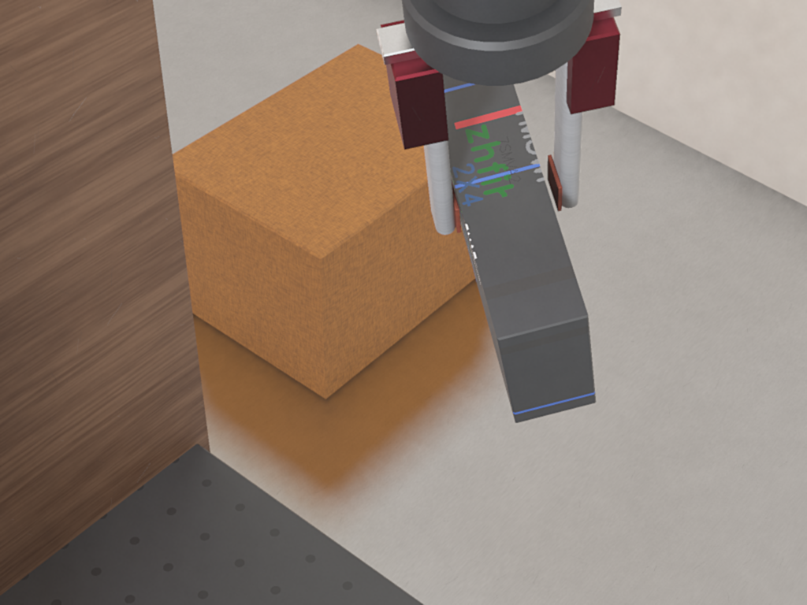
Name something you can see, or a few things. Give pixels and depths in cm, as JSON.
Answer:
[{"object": "box", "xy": [518, 253], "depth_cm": 59.3}]

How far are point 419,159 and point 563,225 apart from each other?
1.656ft

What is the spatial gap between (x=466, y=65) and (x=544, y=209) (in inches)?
4.62

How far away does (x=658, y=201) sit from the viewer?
2.765 meters

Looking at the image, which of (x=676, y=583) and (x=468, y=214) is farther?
(x=676, y=583)

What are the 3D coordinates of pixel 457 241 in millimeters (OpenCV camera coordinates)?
(100, -113, 2443)

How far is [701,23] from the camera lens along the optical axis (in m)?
2.728

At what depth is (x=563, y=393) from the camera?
628mm

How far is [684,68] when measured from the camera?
2816 millimetres

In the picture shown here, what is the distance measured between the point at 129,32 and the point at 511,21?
0.325 meters

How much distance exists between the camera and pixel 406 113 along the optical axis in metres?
0.545

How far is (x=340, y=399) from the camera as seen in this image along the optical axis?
2.329 metres

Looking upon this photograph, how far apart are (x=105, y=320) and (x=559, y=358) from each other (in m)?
0.359

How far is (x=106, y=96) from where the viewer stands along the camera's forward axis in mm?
756

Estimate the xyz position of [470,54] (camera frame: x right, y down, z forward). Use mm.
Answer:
(25, -93, 497)

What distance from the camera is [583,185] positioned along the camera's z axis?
9.191ft

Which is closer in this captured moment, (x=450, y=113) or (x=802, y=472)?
(x=450, y=113)

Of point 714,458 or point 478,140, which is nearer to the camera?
point 478,140
